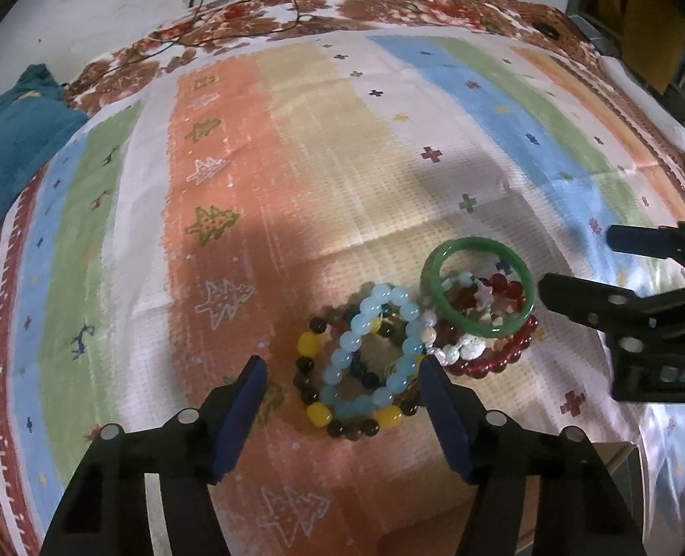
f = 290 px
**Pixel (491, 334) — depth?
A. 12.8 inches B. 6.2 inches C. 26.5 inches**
B.

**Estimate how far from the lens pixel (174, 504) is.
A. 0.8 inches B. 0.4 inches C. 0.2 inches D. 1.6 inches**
D.

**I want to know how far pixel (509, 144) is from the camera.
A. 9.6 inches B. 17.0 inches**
A.

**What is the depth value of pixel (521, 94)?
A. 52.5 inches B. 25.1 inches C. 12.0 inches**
C.

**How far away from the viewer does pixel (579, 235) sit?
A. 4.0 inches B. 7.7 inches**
B.

